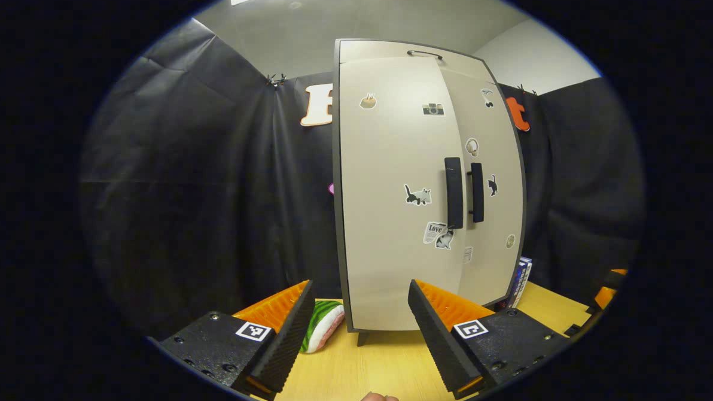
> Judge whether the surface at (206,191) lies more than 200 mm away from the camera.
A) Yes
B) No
A
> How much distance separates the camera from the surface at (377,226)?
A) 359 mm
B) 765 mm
A
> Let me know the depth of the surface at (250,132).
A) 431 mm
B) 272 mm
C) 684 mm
C
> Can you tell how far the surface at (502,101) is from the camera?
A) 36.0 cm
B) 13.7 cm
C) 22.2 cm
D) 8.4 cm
A
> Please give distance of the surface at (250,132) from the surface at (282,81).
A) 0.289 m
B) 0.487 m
B
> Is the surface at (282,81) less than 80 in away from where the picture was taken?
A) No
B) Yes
B
